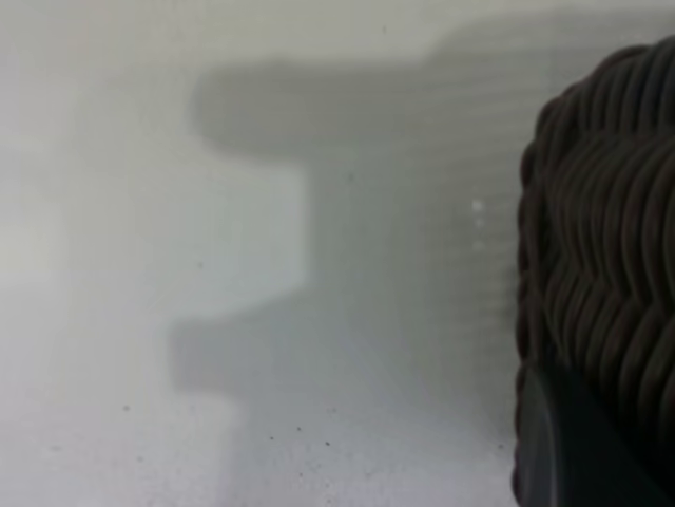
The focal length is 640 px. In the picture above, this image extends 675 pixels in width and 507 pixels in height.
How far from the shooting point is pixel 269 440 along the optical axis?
21.5 cm

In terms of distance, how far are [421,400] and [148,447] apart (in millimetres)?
91

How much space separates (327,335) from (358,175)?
0.053 m

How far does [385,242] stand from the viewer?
209 mm

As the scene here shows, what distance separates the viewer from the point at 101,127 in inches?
7.76

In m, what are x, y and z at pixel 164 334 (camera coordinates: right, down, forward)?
(-0.058, 0.024, 0.209)

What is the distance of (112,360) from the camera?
20.9 centimetres

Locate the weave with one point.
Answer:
(612, 254)

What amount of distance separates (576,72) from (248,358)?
0.139 m

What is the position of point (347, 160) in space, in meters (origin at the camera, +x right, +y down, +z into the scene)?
(0.001, -0.032, 0.205)

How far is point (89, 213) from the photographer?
7.96 inches

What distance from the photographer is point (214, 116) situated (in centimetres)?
20.0

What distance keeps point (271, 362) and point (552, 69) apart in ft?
0.426

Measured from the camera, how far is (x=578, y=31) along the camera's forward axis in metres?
0.204

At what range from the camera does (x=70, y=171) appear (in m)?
0.200
